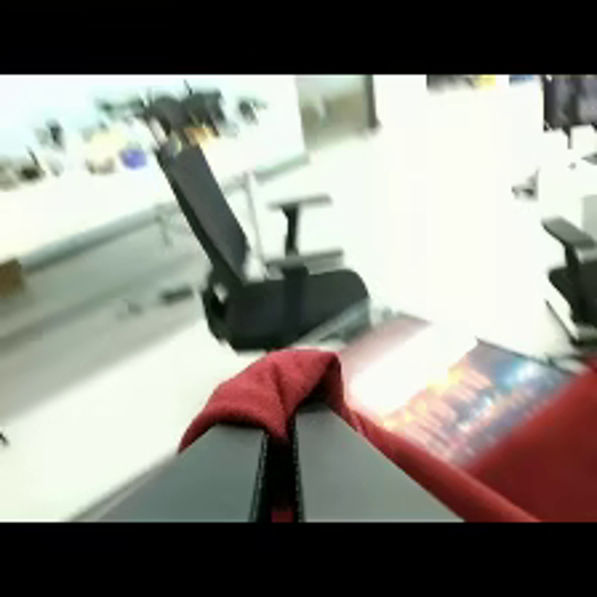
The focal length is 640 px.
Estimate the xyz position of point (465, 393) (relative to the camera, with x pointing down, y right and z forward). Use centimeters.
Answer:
(16.0, 35.4, 121.4)

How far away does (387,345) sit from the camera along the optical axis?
1.394 m

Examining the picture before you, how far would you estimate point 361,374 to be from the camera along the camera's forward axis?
4.315ft

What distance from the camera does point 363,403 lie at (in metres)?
1.230

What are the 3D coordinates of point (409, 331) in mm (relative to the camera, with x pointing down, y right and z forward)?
(51, 291, 1430)

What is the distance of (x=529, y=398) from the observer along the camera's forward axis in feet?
3.844

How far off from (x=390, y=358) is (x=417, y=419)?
0.682 ft

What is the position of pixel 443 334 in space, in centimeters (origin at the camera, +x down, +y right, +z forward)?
(5.6, 36.2, 140.3)

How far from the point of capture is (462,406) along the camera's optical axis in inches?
46.46

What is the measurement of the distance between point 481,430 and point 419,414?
0.113 metres

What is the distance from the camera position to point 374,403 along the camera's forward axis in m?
1.226

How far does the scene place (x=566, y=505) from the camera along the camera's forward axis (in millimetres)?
921

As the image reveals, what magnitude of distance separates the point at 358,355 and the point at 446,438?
0.314m

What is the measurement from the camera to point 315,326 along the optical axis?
6.132ft

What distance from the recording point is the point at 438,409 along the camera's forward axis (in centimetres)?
118.5
